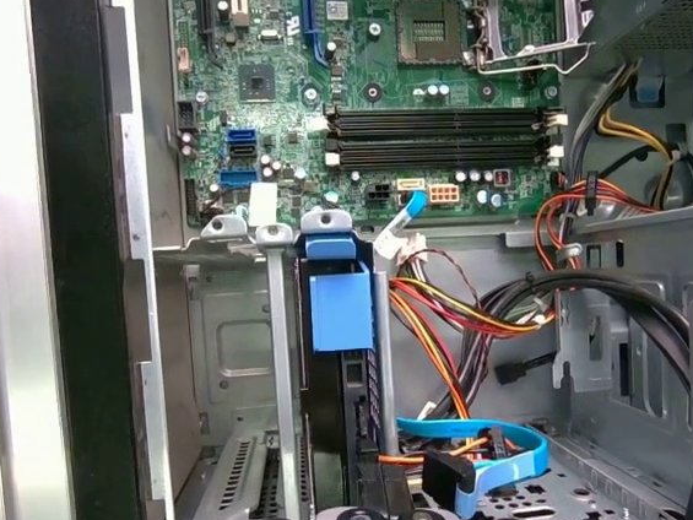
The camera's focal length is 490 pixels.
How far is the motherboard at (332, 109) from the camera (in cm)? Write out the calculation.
Real span ≈ 23.0 cm
Edge pixels: (177, 111), (550, 108)
Span in pixels = √((550 - 177)² + (111 - 108)²) = 373 px
Distance = focal length · real span / span in pixels = 490 · 23.0 / 373 = 30.2 cm
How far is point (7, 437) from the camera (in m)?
0.31
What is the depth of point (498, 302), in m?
0.28
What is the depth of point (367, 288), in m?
0.17
